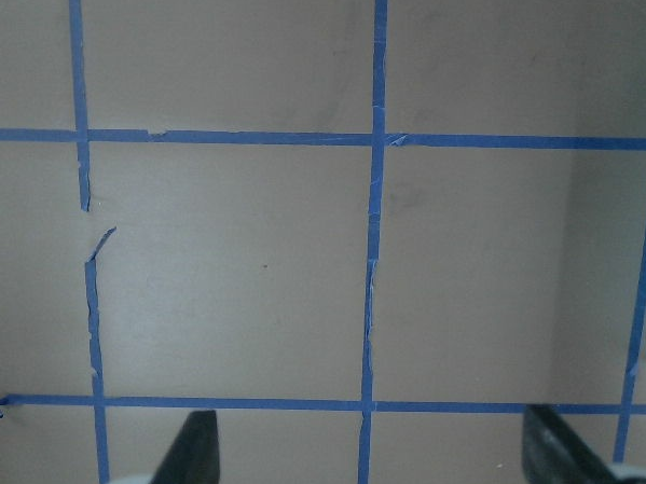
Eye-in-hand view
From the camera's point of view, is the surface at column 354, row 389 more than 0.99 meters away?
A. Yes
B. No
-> B
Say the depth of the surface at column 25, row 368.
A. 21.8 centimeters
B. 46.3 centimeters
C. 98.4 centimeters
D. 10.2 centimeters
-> B
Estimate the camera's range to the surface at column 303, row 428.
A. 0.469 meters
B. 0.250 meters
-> A
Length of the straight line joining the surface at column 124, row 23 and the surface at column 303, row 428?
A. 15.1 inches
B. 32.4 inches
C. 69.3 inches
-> A
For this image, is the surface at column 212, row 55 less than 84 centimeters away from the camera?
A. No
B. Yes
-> B
